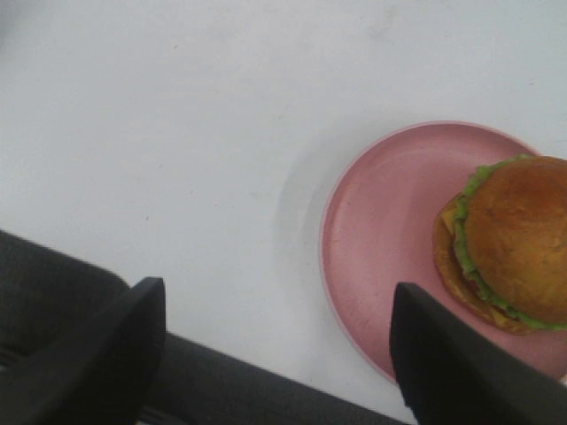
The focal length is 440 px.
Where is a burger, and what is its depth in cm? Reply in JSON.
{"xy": [509, 240], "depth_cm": 25.9}
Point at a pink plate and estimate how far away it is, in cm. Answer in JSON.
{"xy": [381, 240], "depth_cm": 33.3}
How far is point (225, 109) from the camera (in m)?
0.37
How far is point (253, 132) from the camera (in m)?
0.37
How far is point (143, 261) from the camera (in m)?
0.33
